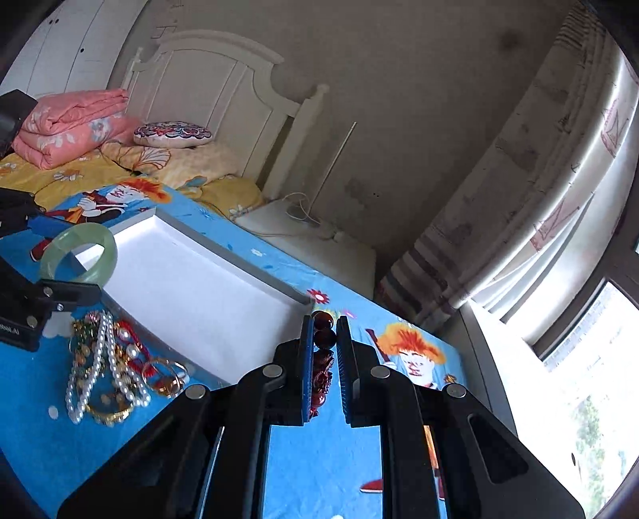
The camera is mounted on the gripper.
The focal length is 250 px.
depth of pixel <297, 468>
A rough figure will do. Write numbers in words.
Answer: seven inches
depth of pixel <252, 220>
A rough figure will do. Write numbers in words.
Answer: thirty-two inches
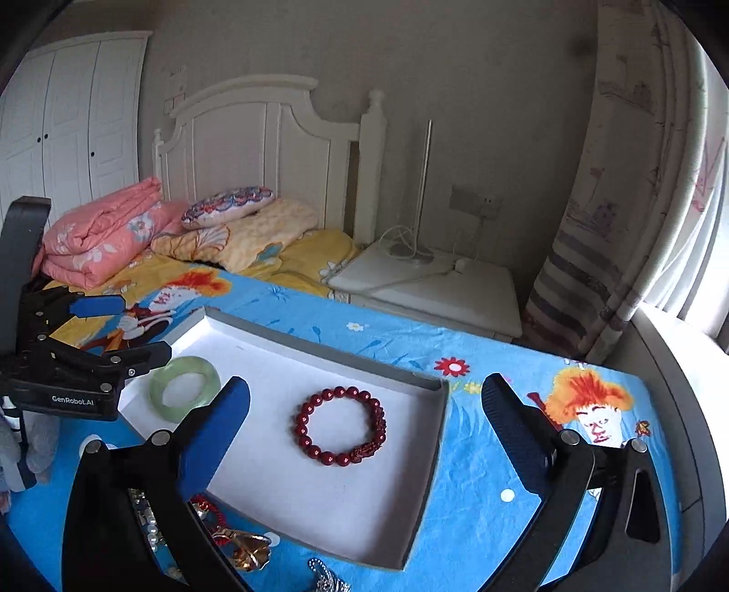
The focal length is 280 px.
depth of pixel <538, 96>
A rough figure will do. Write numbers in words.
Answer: twenty-four inches
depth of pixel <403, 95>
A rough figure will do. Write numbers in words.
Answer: thirty-one inches
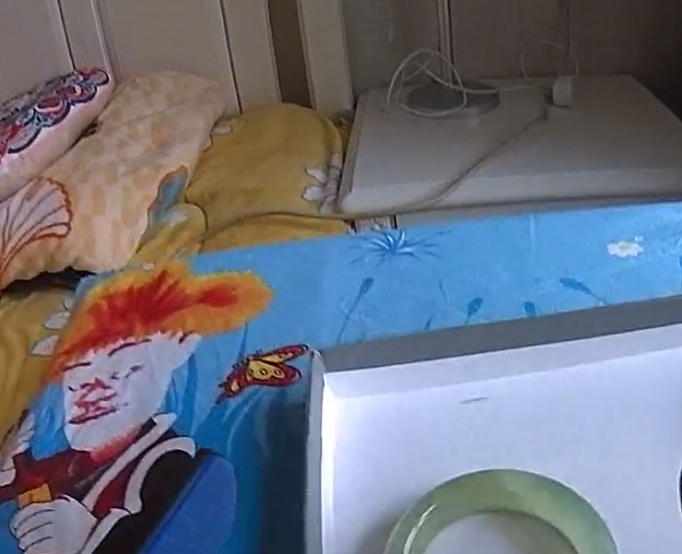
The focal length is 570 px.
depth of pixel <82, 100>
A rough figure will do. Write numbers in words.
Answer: thirty-one inches
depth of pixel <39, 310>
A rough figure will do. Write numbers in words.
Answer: twenty-six inches
